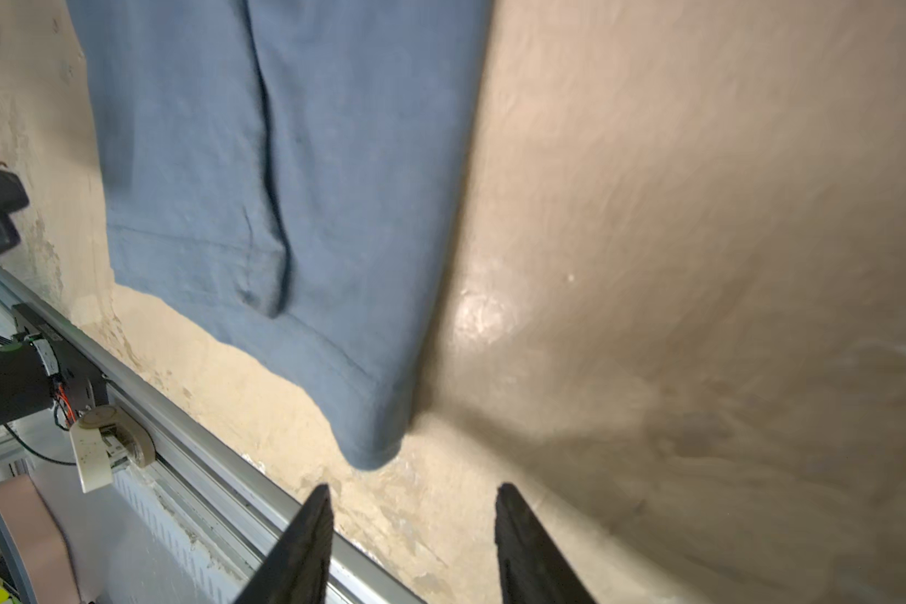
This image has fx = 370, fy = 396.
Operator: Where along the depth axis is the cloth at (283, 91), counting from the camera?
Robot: Approximately 4.3 in
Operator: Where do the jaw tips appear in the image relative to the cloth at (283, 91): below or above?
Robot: Below
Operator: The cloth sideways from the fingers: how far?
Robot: 1.4 in to the left
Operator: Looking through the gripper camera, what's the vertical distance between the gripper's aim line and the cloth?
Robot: 3.5 in up
